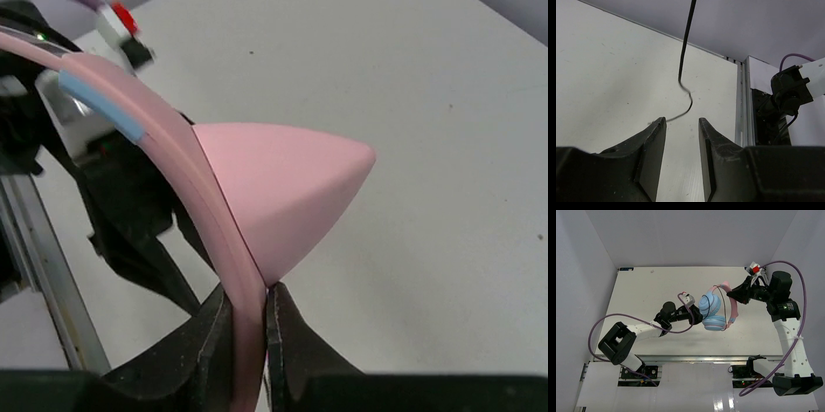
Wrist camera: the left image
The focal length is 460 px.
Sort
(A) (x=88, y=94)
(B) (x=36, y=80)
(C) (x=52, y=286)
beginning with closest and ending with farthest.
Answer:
1. (A) (x=88, y=94)
2. (B) (x=36, y=80)
3. (C) (x=52, y=286)

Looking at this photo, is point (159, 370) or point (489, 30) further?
point (489, 30)

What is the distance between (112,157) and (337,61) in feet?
1.585

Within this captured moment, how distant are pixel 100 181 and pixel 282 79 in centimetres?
46.1

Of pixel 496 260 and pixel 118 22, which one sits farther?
pixel 496 260

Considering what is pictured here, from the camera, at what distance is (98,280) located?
1.836 feet

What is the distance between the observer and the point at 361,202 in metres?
0.562

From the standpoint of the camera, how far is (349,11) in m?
0.742

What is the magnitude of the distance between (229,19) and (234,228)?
2.408 feet

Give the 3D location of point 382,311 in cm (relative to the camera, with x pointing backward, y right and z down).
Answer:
(-48.8, 11.8, 11.5)

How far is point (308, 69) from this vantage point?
27.17 inches

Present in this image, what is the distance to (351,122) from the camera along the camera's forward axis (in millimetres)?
627

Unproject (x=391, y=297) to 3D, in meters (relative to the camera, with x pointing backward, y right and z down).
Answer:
(-0.495, 0.129, 0.099)

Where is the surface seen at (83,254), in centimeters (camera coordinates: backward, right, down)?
(-58.4, -24.5, 6.3)

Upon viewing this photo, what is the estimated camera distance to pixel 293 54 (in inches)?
27.98

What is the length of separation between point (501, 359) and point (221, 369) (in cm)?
44.0

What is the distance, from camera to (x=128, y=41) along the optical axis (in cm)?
25.7

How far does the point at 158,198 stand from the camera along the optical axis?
32.1 centimetres

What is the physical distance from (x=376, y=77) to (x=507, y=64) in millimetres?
177

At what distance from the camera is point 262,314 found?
12.2 cm

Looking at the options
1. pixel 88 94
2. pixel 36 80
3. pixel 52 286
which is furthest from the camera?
pixel 52 286

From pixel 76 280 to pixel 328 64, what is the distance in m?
0.460
